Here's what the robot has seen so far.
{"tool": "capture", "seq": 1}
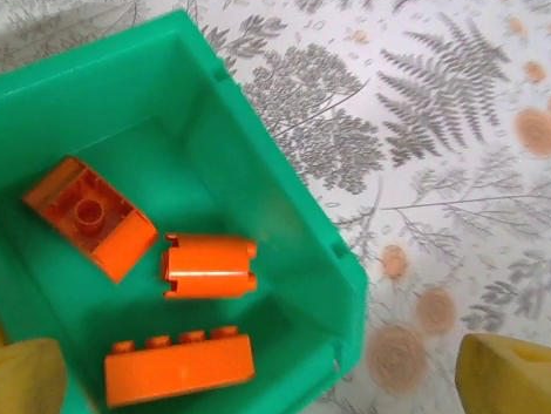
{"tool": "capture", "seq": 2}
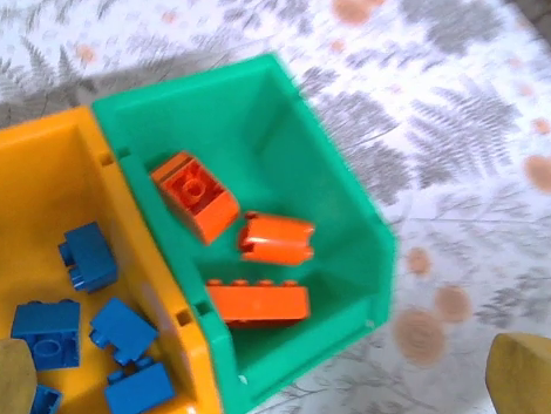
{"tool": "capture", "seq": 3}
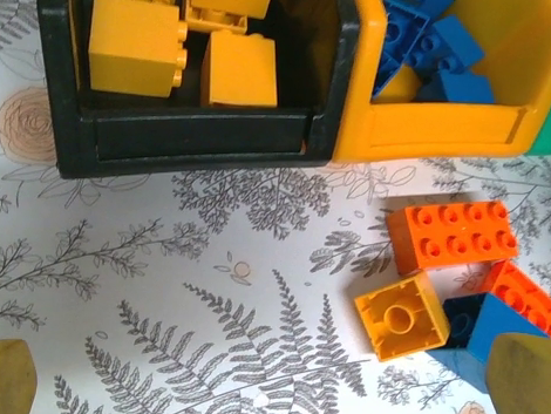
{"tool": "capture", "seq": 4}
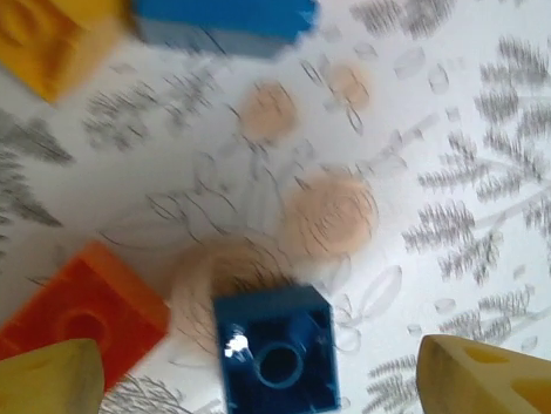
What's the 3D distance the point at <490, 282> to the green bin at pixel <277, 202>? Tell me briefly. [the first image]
Estimated: 18.6 centimetres.

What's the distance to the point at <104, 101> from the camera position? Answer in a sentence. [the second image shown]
I'd say 23.7 centimetres.

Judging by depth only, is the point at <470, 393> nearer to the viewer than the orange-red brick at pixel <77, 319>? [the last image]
Yes.

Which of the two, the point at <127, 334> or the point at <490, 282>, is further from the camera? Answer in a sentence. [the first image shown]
I'd go with the point at <490, 282>.

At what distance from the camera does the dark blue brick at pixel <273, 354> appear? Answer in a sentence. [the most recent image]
The dark blue brick at pixel <273, 354> sits about 12.9 centimetres away.

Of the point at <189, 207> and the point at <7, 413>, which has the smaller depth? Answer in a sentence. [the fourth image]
The closer one is the point at <7, 413>.

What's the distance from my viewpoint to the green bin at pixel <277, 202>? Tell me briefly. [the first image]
Approximately 19.8 centimetres.

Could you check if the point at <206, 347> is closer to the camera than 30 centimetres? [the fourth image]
Yes.

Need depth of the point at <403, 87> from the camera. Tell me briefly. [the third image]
Around 27.9 centimetres.

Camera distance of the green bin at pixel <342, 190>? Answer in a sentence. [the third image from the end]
I'd estimate 27.0 centimetres.

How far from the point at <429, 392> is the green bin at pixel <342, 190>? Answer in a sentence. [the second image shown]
My estimate is 15.7 centimetres.

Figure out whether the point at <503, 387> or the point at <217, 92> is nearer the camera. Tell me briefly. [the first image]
Closer: the point at <503, 387>

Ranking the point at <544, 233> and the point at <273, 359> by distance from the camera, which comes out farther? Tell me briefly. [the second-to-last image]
Probably the point at <544, 233>.

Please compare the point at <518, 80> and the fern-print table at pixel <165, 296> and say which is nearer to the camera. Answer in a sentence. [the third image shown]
Pretty sure it's the fern-print table at pixel <165, 296>.

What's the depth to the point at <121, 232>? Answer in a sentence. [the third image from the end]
It's 22.6 centimetres away.

